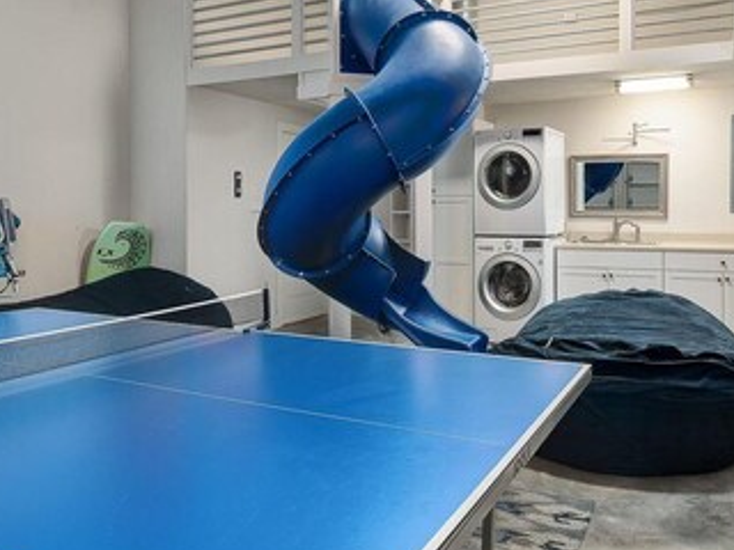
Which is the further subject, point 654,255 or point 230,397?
point 654,255

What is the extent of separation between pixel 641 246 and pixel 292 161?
13.4ft

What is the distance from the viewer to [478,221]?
5798mm

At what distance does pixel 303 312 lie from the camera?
7.32m

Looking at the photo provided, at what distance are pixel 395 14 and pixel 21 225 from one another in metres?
4.02

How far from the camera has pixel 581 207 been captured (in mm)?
6245

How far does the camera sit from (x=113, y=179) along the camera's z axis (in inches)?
232

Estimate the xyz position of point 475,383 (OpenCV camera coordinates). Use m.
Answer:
(0.32, 0.31, 1.83)

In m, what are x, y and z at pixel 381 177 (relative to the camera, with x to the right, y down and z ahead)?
(0.06, -0.33, 2.10)

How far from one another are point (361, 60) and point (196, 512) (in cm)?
194

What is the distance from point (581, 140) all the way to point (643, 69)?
67.7 inches

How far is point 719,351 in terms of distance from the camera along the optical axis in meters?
3.01

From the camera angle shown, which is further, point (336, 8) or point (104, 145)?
point (104, 145)

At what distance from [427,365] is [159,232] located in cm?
443

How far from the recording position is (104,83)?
5.74m

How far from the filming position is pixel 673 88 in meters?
5.53

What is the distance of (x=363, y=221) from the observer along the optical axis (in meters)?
2.56

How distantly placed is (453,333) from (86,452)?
1.71 meters

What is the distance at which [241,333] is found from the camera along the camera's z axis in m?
2.68

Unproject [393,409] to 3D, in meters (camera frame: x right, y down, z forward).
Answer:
(0.07, 0.33, 1.63)

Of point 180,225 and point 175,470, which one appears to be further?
point 180,225

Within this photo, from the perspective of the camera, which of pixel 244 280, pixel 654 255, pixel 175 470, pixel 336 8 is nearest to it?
pixel 175 470

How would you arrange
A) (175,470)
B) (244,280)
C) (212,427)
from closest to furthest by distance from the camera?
(175,470), (212,427), (244,280)
